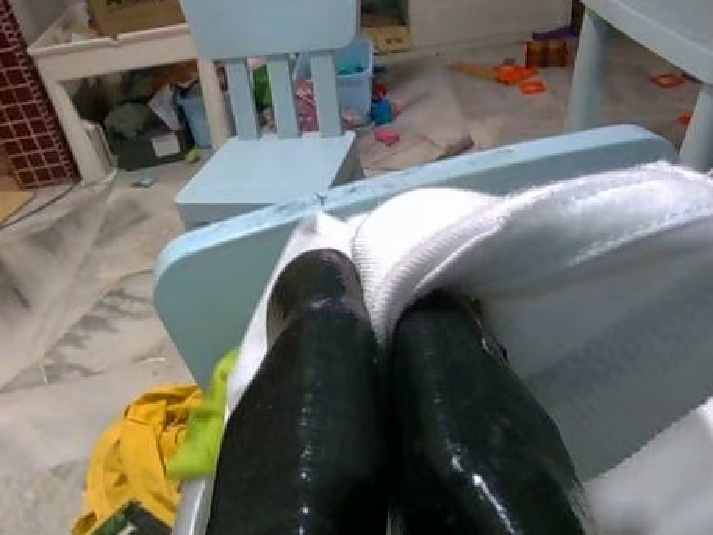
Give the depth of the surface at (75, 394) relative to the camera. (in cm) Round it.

117 centimetres

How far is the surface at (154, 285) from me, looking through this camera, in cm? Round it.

41 centimetres

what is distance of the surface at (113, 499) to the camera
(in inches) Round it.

38 inches

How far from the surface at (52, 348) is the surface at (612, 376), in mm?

1362 millimetres

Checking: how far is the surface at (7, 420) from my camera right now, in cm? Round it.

114 centimetres

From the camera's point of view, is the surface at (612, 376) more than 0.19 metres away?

nope

